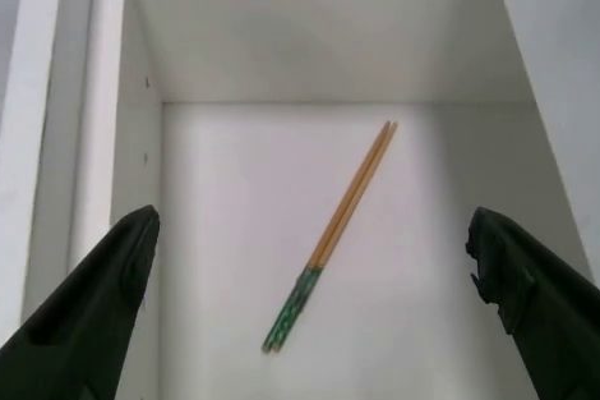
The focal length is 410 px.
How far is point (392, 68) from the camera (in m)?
0.352
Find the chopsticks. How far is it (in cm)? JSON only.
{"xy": [337, 237], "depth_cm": 34.8}
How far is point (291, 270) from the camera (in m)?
0.340
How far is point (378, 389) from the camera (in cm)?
31.8
